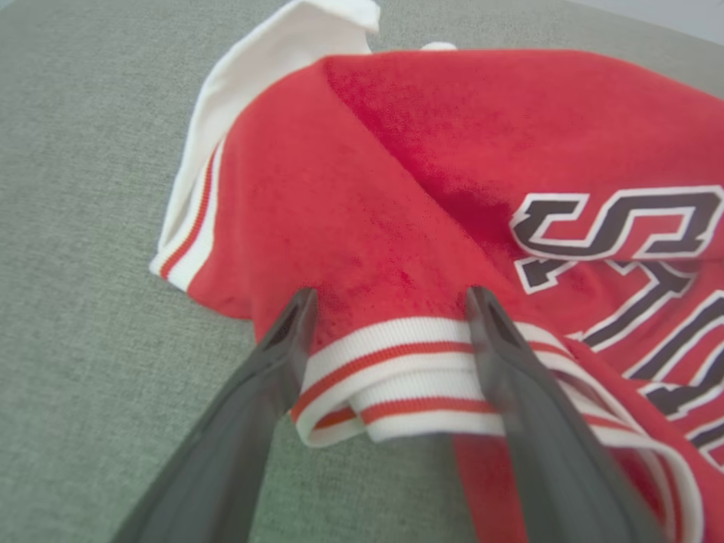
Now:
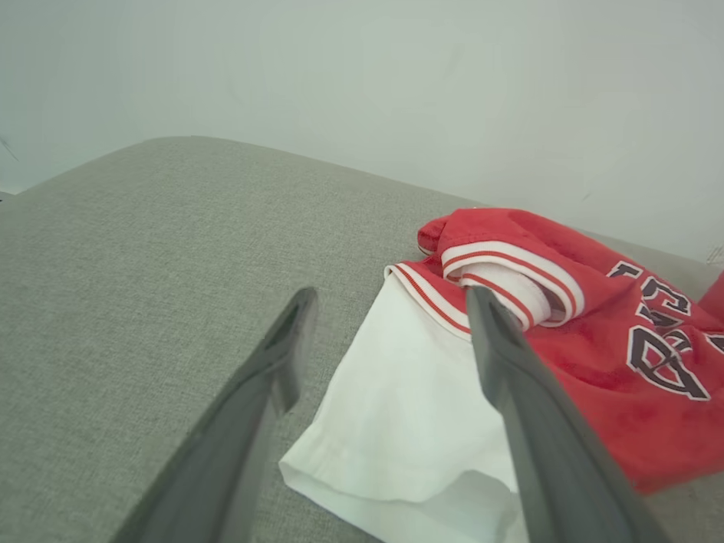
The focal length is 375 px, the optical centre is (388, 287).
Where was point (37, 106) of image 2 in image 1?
out of view
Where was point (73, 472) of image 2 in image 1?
[57, 423]
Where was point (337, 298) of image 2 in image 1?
hidden
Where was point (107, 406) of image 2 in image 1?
[91, 325]
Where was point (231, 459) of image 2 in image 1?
on the gripper
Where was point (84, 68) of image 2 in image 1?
out of view
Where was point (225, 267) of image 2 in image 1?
hidden
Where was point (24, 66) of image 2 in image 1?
out of view
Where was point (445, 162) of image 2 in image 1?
out of view
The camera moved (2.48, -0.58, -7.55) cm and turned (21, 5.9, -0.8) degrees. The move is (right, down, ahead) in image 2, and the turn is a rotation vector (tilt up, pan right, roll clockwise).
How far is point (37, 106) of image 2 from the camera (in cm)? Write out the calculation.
Match in image 1: out of view, so can't triangulate
Depth ≈ 61.1 cm
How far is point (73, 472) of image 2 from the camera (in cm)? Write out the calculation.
Match in image 1: (57, 423)
Lens distortion: too large to triangulate
Depth ≈ 14.8 cm
